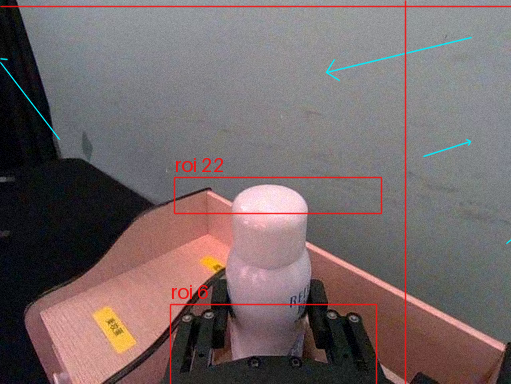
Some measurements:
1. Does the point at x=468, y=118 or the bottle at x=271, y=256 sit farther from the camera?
The point at x=468, y=118.
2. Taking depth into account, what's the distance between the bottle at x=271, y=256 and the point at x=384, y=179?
8 inches.
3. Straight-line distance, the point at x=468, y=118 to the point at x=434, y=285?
6 inches.
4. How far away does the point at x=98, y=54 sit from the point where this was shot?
22 inches.
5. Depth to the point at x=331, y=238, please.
14 inches.
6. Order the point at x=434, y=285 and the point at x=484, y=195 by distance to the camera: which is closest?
The point at x=484, y=195.
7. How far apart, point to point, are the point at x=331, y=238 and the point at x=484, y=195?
6 inches.
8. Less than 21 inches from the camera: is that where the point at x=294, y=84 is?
Yes.
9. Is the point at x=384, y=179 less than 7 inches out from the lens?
No.
